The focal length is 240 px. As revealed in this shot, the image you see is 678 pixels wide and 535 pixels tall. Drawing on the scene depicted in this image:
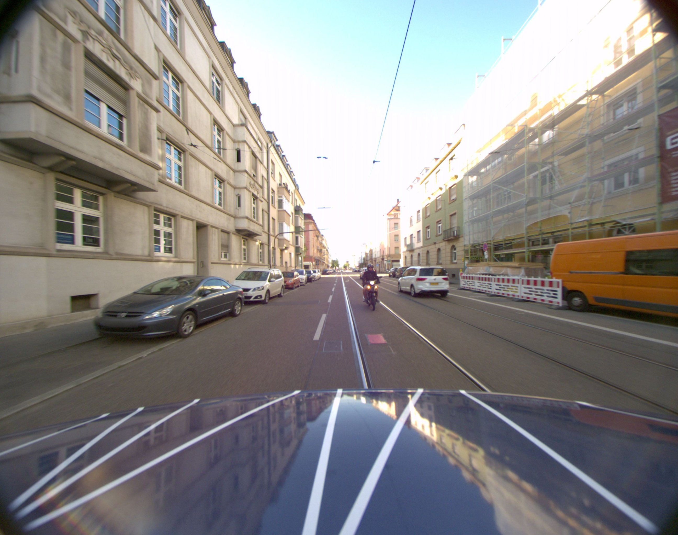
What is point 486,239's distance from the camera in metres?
20.5

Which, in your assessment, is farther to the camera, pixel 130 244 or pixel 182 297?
pixel 130 244

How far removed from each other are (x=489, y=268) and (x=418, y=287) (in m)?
6.28

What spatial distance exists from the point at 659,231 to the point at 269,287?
1477 cm

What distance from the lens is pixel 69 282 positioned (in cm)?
658

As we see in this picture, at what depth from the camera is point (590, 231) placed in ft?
39.2

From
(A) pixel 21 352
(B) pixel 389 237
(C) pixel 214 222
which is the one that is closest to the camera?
(A) pixel 21 352

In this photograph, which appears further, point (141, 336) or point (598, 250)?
point (598, 250)

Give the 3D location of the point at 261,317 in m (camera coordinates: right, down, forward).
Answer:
(-2.86, 1.72, 8.68)

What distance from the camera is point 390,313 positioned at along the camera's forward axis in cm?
877

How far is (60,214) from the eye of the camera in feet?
21.3

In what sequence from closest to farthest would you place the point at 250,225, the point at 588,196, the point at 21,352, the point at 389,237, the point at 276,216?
1. the point at 21,352
2. the point at 588,196
3. the point at 250,225
4. the point at 276,216
5. the point at 389,237

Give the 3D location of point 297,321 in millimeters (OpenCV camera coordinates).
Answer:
(-1413, 1669, 7749)

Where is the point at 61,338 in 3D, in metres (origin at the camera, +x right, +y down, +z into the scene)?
(-6.65, 1.64, 5.68)

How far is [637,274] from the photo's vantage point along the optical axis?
661cm

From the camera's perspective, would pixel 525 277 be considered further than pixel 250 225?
No

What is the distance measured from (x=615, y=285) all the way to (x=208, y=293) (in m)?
11.7

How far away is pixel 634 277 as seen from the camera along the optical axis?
6.53 metres

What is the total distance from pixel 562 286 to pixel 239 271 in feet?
58.3

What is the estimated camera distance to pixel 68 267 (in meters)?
6.54

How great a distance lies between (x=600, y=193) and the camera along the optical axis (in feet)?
37.9

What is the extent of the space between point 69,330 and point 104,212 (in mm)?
3647

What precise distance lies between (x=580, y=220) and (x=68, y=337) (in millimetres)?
18440
